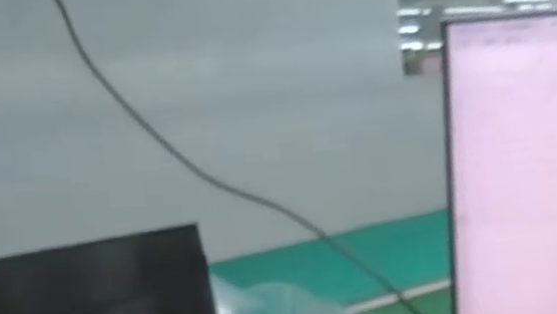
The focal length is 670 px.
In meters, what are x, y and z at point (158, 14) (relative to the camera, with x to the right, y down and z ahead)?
(-0.204, -0.242, 1.124)

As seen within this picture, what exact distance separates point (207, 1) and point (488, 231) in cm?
77.7

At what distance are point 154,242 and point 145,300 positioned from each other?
3.7cm

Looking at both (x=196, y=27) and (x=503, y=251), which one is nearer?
(x=503, y=251)

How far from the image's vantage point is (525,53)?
554 millimetres

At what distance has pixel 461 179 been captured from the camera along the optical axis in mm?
579

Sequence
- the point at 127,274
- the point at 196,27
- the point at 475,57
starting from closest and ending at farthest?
the point at 127,274 < the point at 475,57 < the point at 196,27

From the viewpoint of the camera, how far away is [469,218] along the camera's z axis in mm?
585

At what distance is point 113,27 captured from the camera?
1.048m

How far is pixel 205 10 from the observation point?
4.006ft

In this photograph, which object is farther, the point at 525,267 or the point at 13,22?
the point at 13,22

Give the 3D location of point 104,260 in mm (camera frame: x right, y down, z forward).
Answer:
(-108, 64, 410)

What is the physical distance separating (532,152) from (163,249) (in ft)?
1.049

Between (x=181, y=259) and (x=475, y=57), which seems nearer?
(x=181, y=259)

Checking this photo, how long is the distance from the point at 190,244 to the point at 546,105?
0.312 metres

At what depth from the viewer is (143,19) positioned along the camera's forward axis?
1.100 meters

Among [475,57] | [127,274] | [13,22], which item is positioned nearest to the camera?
[127,274]

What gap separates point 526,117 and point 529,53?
5.2 centimetres

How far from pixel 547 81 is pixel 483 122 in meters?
0.058

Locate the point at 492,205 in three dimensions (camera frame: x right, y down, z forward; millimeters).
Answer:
(178, 40, 582)

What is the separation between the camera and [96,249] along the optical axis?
408 millimetres

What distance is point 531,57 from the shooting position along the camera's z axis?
554 millimetres

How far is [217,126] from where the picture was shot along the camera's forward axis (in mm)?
1247
